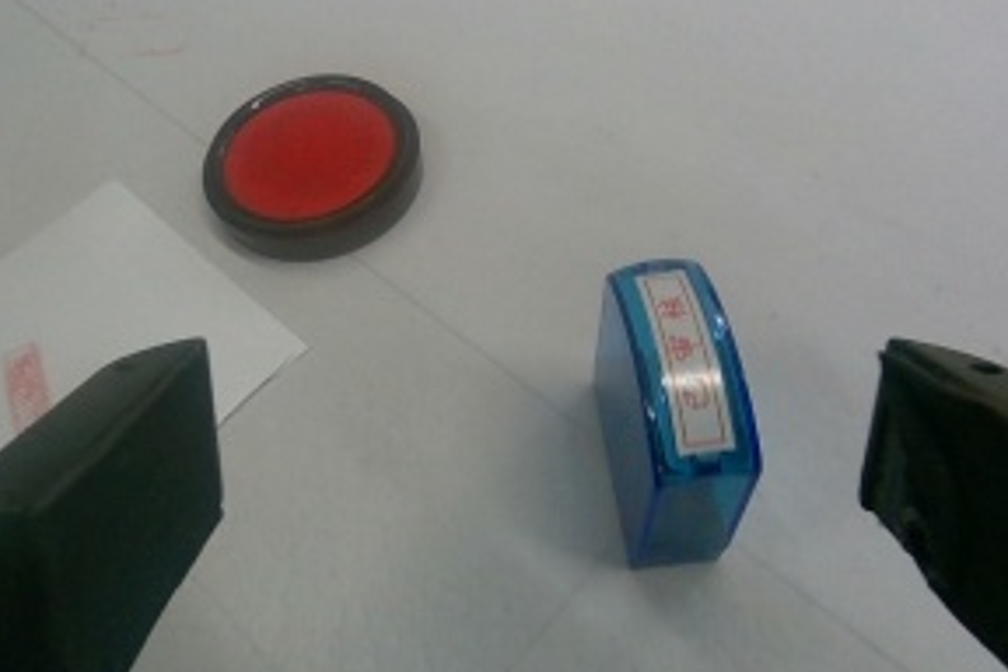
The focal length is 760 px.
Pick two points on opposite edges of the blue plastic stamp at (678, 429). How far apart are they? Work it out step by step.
Actual span ≈ 6.7 cm
Endpoints: (645, 262), (704, 557)
Apparent span = √((704 - 645)² + (557 - 262)²) = 301 px
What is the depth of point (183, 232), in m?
0.244
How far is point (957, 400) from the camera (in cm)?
7.9
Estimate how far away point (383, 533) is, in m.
0.186
